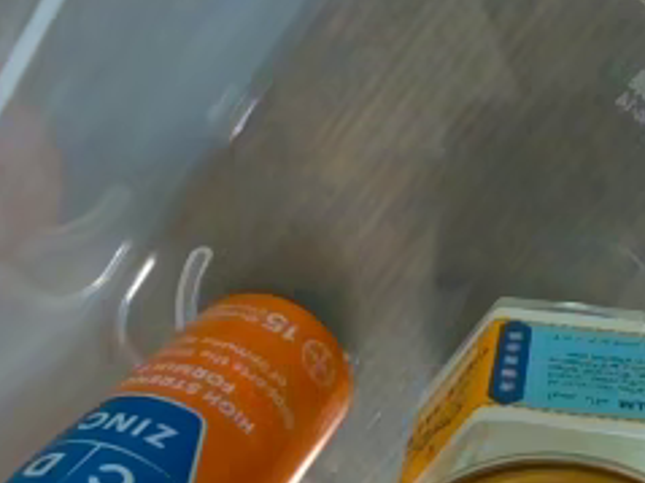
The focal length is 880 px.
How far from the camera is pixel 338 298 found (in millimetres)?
143

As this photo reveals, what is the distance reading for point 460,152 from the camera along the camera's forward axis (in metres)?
0.129

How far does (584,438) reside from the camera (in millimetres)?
91

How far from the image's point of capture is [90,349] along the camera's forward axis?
0.160m

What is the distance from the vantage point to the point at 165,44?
136 mm

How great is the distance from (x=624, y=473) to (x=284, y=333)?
0.060m

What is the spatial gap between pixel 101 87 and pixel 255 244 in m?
0.032

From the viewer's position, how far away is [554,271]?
0.131 metres

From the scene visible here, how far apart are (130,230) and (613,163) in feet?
0.251

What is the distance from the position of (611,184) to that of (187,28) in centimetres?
6.5

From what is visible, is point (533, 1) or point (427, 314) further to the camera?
point (427, 314)

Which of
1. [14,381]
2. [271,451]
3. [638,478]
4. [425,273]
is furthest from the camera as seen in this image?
[14,381]

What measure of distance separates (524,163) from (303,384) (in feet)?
0.148

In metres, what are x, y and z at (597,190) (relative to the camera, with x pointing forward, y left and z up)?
(0.125, -0.040, 0.008)

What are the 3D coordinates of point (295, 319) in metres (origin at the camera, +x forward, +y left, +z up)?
(0.137, 0.003, -0.012)

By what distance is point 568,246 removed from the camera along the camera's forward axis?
0.424 feet

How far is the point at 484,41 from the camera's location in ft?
0.402

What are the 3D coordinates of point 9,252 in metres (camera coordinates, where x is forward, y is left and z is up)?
(0.157, 0.049, -0.002)

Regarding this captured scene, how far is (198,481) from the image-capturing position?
0.104 m

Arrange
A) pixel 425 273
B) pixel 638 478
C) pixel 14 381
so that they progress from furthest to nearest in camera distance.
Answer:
pixel 14 381, pixel 425 273, pixel 638 478

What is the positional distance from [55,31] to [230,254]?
0.133 feet

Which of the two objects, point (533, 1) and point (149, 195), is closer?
point (533, 1)
